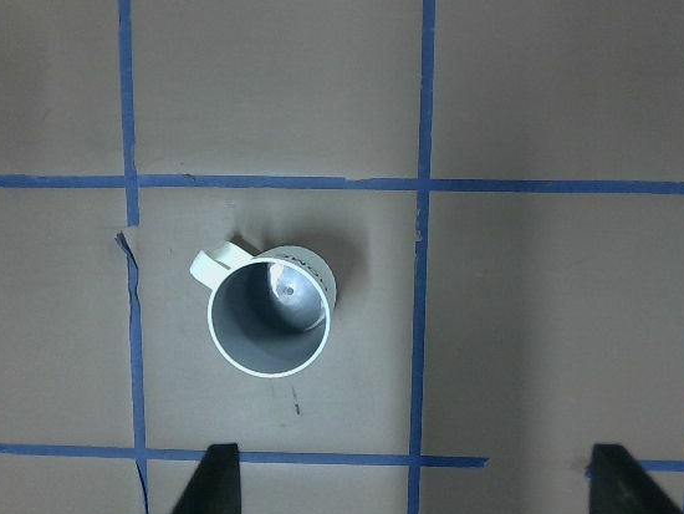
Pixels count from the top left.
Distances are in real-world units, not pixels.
Q: How long would a straight line from pixel (275, 191) to pixel (116, 253) be?
A: 14.5 cm.
Q: What's the camera's distance to pixel (309, 310)?
A: 49.1 cm.
Q: Give me the range from the camera to pixel (116, 253).
A: 49.4 cm.
Q: Please determine how far apart pixel (309, 310) and pixel (36, 0) are.
A: 33.1 cm.
